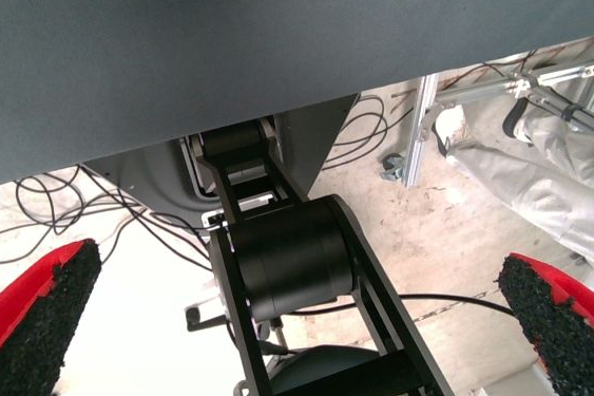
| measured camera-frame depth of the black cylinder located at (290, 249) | 45.2 centimeters |
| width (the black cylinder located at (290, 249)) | 11.8 centimeters |
